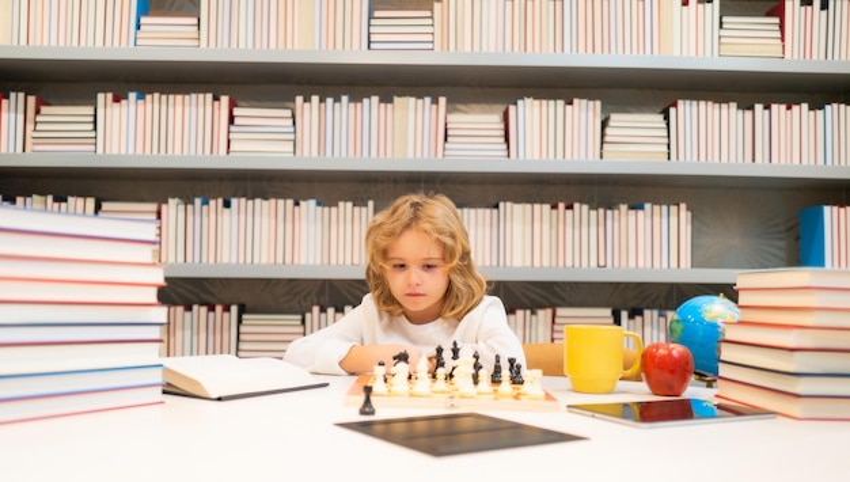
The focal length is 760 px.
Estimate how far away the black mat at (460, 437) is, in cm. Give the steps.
Edges: (337, 424), (584, 439)
True size ~ 25.1 cm
Size in the image = sqrt((584 - 337)**2 + (439 - 424)**2) = 247 px
Distance from the camera = focal length * true size / size in the image = 760 * 25.1 / 247 = 77.2 cm
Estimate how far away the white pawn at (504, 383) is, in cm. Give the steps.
Edges: (504, 370), (504, 397)
True size ~ 3.6 cm
Size in the image = 397 - 370 = 27 px
Distance from the camera = focal length * true size / size in the image = 760 * 3.6 / 27 = 101.3 cm
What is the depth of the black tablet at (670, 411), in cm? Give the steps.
Edges: (567, 406), (774, 415)
True size ~ 25.6 cm
Size in the image = sqrt((774 - 567)**2 + (415 - 406)**2) = 207 px
Distance from the camera = focal length * true size / size in the image = 760 * 25.6 / 207 = 94.0 cm
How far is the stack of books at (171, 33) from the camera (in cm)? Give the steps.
Edges: (137, 30), (199, 31)
True size ~ 22.9 cm
Size in the image = sqrt((199 - 137)**2 + (31 - 30)**2) = 62 px
Distance from the camera = focal length * true size / size in the image = 760 * 22.9 / 62 = 280.7 cm
